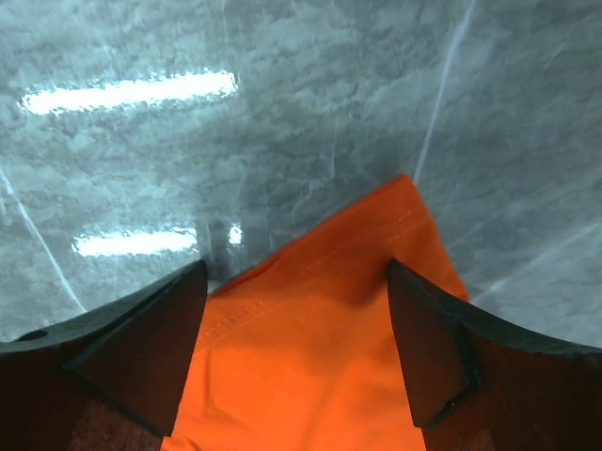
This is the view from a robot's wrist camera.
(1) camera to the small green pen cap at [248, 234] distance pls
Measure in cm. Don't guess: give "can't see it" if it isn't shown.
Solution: can't see it
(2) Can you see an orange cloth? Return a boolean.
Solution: true
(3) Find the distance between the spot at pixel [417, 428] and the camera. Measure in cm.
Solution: 10.6
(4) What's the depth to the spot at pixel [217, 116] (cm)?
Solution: 12.7
